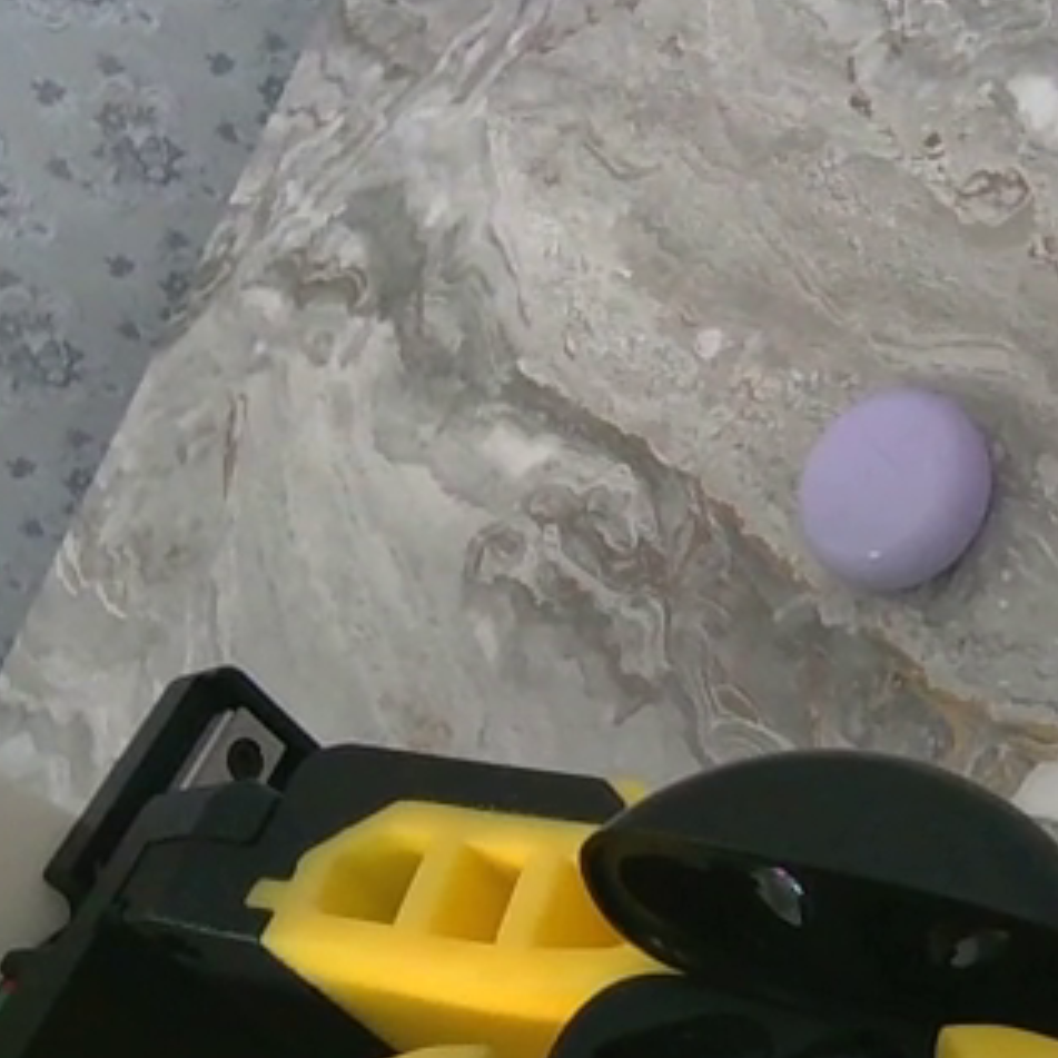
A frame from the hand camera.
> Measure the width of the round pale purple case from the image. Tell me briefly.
Close to 4.7 centimeters.
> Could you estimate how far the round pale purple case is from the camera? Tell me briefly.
The round pale purple case sits about 30.7 centimeters away.
